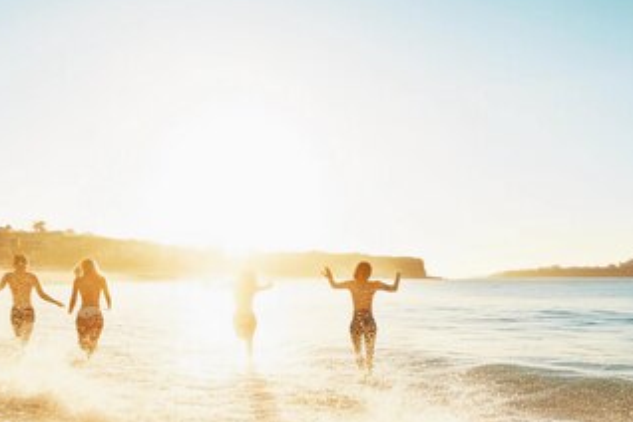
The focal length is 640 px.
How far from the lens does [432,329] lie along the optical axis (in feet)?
89.5

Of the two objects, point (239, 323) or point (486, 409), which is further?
point (239, 323)

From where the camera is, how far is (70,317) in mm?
27552

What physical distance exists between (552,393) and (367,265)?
4412 mm

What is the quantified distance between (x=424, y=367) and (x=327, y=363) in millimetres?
2461

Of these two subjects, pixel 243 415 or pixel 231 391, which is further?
pixel 231 391

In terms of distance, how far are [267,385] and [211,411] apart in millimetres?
2827

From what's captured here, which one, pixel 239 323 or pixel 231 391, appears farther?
pixel 239 323

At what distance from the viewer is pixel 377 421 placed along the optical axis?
8.50 m

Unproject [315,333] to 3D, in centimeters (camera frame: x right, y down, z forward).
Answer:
(1, 486, 2490)

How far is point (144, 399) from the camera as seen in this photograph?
1022 cm

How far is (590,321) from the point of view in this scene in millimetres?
29948

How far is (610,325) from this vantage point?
2723 centimetres

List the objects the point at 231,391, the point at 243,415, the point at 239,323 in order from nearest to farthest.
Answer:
1. the point at 243,415
2. the point at 231,391
3. the point at 239,323

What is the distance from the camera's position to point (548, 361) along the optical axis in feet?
51.8

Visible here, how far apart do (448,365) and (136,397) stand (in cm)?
835

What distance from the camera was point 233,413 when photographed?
9.38 metres

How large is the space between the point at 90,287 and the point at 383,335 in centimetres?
1420

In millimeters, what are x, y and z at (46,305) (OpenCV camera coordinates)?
(-14221, 5197, 35405)

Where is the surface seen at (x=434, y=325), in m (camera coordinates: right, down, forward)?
(5.68, 5.49, 29.72)

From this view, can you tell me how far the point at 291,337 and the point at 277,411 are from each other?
13.8m

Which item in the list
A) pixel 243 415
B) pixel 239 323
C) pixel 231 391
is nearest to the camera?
pixel 243 415

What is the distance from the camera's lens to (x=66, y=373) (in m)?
12.6
